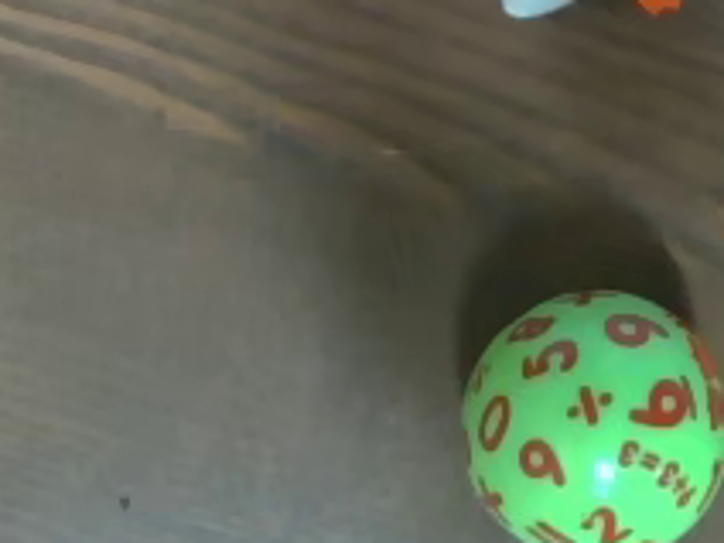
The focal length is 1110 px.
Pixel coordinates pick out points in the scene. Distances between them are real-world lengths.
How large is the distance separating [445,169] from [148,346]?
9.6cm

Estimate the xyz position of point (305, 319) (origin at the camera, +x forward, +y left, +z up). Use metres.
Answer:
(0.313, 0.015, -0.013)

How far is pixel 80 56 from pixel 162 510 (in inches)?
5.15

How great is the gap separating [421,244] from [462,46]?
62 millimetres

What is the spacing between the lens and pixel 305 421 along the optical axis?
30.7 centimetres

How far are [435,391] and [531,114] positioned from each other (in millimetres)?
86

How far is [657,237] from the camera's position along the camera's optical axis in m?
0.316

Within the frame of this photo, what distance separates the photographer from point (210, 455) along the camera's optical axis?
306 mm

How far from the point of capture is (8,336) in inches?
12.36

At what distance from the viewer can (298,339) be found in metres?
0.312

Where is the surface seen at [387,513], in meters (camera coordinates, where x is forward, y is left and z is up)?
(0.302, -0.008, -0.065)

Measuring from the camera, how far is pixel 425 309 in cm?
31.3

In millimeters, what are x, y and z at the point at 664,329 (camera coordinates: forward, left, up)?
(253, -71, -14)

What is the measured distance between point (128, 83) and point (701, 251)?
172 millimetres

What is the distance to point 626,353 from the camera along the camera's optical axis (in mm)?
246

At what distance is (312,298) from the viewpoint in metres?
0.314

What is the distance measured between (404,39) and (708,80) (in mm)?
92

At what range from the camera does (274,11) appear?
13.06 inches
